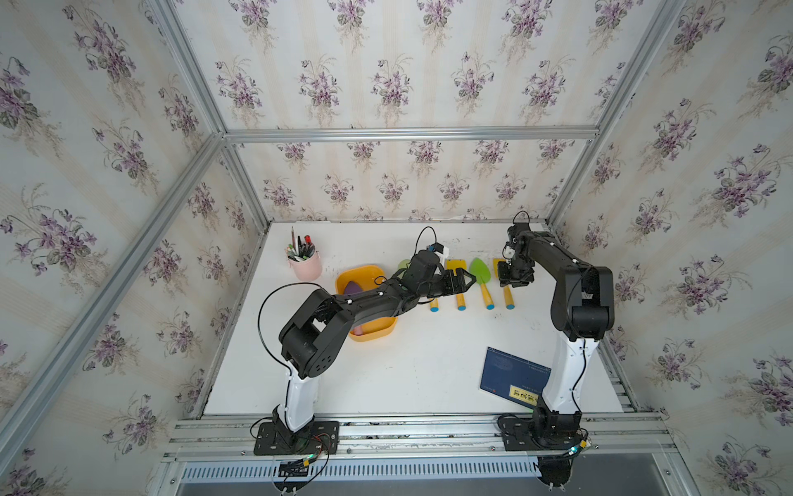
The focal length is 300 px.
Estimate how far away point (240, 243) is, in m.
1.106
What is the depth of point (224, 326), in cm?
98.7
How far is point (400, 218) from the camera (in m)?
1.262
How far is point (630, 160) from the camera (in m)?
0.888
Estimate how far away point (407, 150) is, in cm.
104.2
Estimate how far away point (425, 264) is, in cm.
69.7
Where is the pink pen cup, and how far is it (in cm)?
(302, 257), 95.8 cm
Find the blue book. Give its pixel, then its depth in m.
(522, 380), 0.836 m
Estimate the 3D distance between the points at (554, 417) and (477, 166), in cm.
80.3
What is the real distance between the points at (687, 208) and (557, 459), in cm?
68.2
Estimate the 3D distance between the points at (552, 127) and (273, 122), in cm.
88.9
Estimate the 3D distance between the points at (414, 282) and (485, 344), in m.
0.359
